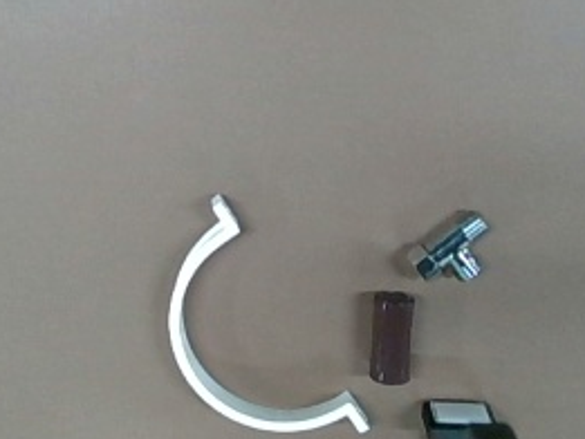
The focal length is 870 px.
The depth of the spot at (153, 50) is 60.1 cm.
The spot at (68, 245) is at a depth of 62.9 cm.
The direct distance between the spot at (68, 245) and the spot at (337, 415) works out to 23.0 cm.
